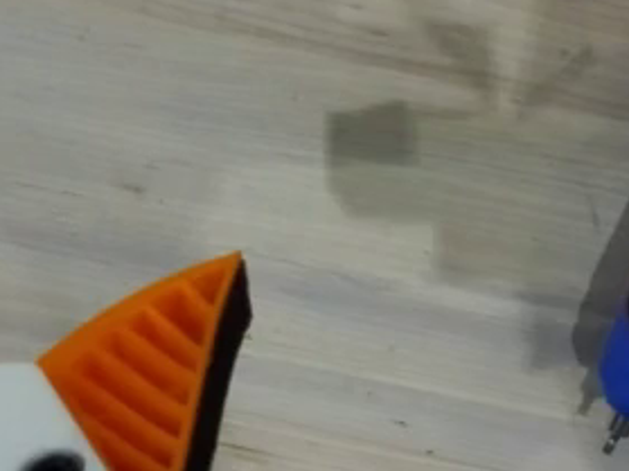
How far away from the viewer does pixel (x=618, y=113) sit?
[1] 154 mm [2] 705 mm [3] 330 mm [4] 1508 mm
3

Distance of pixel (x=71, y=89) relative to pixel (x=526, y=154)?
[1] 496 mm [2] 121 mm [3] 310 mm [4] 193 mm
4

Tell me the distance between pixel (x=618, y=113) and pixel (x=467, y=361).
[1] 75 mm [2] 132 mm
2

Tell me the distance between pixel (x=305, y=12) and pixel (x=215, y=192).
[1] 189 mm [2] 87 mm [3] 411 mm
2

